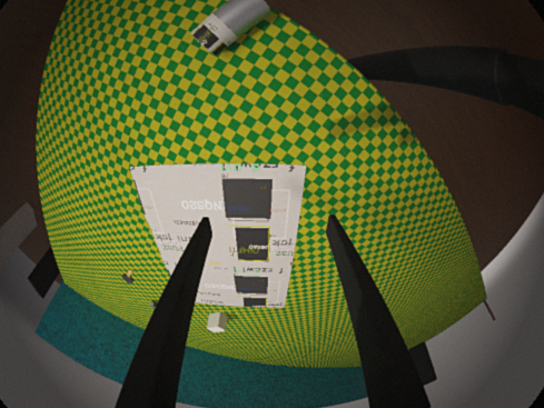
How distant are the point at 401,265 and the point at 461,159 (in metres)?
1.63

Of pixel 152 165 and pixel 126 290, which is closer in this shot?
pixel 152 165

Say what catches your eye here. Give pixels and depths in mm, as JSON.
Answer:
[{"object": "key", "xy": [128, 277], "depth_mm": 330}, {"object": "battery", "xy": [230, 21], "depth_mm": 111}, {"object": "block", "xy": [217, 321], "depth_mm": 372}]

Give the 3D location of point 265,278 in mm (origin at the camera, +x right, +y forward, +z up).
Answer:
(-11, 320, -121)

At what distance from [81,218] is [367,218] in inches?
18.20

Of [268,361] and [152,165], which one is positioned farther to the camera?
[268,361]

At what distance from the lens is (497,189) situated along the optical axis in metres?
1.30

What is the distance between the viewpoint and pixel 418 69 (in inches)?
10.83

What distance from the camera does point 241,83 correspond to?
6.58 inches

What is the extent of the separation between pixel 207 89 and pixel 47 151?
30.0 centimetres

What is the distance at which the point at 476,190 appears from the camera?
1316 millimetres

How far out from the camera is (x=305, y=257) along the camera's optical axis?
293 mm

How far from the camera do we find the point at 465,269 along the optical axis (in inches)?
14.56

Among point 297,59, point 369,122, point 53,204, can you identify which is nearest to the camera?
point 297,59

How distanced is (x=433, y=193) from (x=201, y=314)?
0.50m

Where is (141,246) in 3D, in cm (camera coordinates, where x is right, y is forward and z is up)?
(-21.0, 28.2, -6.8)

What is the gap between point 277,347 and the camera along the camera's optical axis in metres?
0.54

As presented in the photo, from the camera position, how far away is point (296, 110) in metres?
0.18
